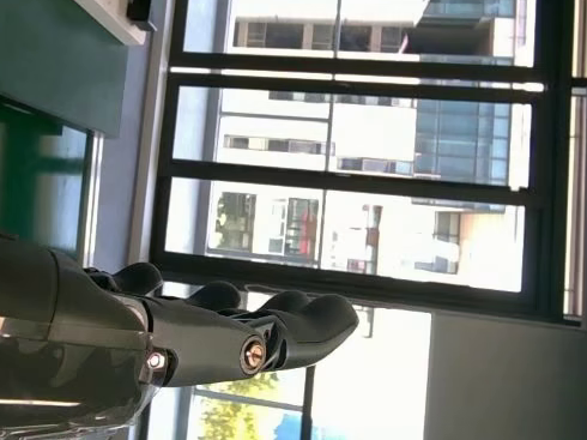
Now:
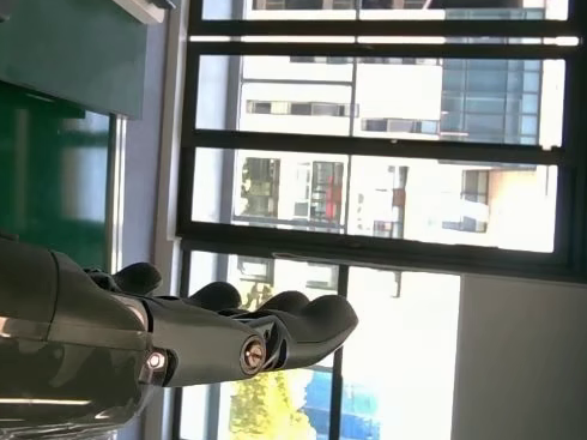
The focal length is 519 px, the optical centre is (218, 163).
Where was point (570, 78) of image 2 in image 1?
[536, 122]
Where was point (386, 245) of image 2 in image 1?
[359, 280]
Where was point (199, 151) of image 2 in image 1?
[175, 181]
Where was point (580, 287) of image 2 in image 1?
[546, 326]
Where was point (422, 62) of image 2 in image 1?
[397, 104]
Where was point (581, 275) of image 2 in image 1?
[548, 315]
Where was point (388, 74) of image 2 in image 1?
[364, 114]
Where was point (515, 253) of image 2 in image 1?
[485, 292]
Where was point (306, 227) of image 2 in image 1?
[279, 261]
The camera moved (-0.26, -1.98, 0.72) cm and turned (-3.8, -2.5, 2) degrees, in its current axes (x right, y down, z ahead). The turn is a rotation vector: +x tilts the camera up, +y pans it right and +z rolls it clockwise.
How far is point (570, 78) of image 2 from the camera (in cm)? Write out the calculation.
In image 1: (536, 122)
Lens distortion: small
Without the rotation = (536, 122) rotated by (3.8, 2.5, -2) degrees = (569, 74)
Parallax in y = 74 - 78 = -4 px, too small to triangulate
Estimated depth ≈ 260.5 cm
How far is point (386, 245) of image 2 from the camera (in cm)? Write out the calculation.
In image 1: (359, 280)
Lens distortion: small
Without the rotation = (359, 280) rotated by (3.8, 2.5, -2) degrees = (385, 240)
Parallax in y = 240 - 245 = -5 px, too small to triangulate
Estimated depth ≈ 284.3 cm
